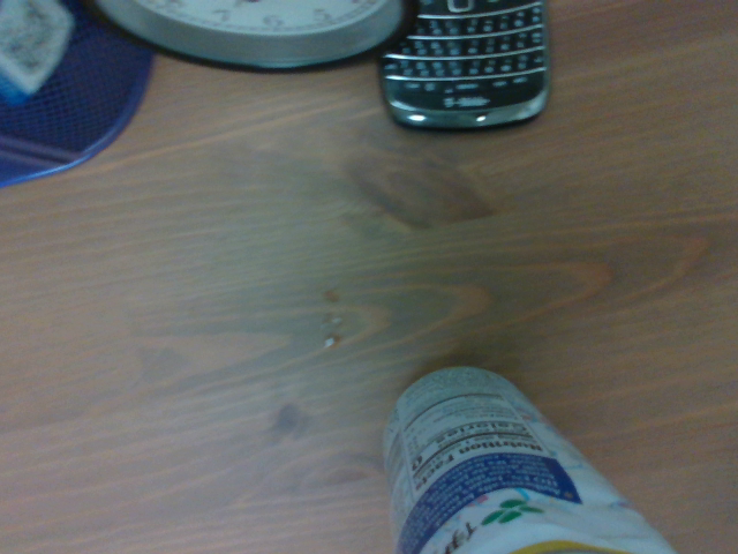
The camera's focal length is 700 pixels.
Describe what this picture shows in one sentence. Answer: A blurry view of a wooden surface shows a black phone with a keyboard, part of a round dial with numbers, a blue mesh item and a whitish container with a nutrition label.
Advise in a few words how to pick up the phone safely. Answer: Grip its side edges gently, avoiding the keys.
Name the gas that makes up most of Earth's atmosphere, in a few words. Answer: Nitrogen
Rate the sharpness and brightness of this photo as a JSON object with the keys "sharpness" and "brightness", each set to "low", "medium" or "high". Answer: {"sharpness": "low", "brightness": "medium"}
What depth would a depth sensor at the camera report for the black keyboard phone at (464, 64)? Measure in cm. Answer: ~24.4 cm
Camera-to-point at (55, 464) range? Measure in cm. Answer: ~27.0 cm
